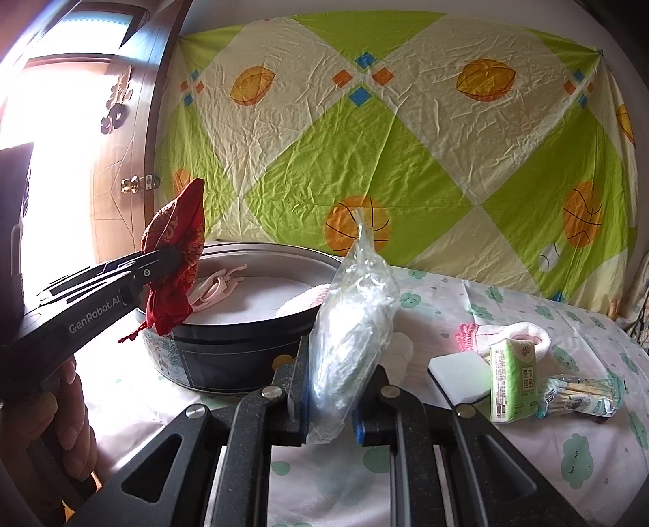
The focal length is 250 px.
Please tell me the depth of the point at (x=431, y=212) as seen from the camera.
0.460 m.
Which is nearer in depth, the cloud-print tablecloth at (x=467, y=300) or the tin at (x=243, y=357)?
The tin.
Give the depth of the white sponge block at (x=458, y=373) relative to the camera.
0.181 m.
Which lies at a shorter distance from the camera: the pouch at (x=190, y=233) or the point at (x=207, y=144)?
The pouch at (x=190, y=233).
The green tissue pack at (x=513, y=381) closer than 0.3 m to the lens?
Yes.
